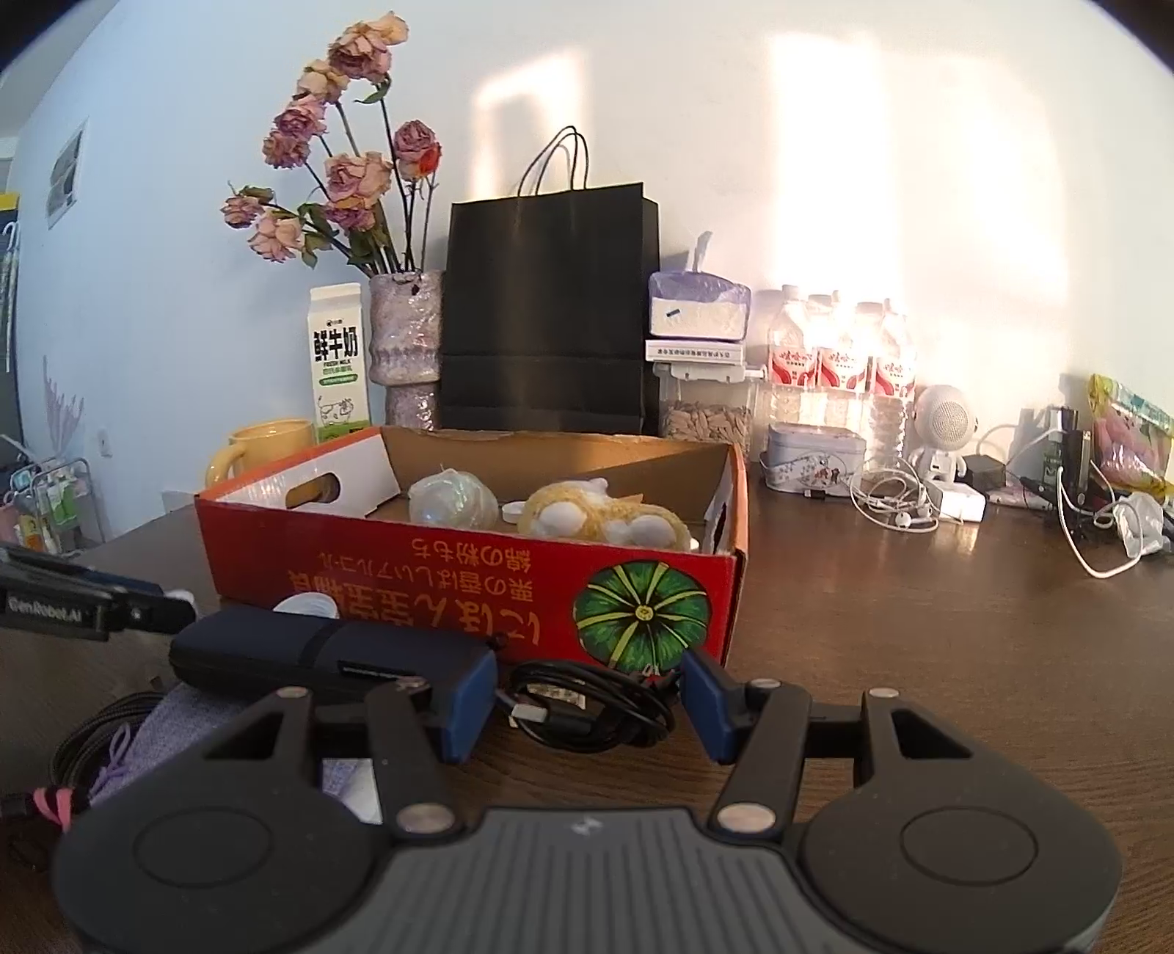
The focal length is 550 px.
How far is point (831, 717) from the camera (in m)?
0.088
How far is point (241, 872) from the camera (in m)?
0.039
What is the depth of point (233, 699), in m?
0.180
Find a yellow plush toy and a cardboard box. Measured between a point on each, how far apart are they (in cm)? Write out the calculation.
Yellow plush toy: pixel (569, 508), depth ≈ 30.7 cm
Cardboard box: pixel (633, 604), depth ≈ 22.9 cm
Gap in the image plane ≈ 5.3 cm
Depth gap = 30.7 − 22.9 = 7.8 cm
Total distance = √(gap in the image plane² + depth gap²) = √(5.3² + 7.8²) = 9.4 cm
